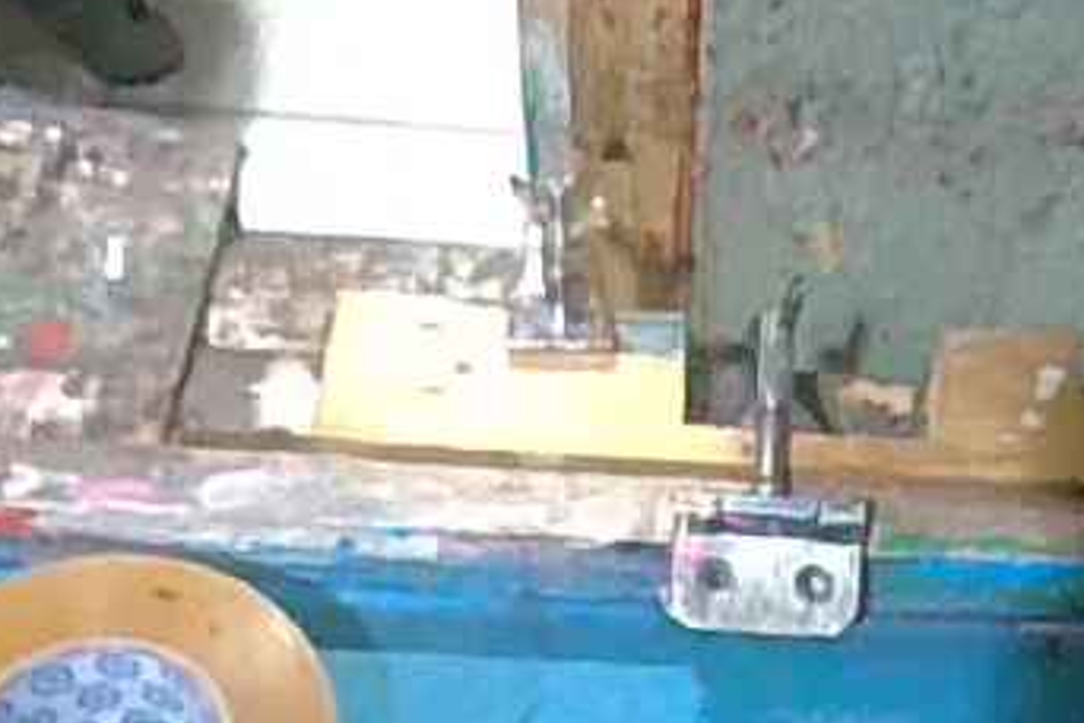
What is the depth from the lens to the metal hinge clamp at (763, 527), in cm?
57.9
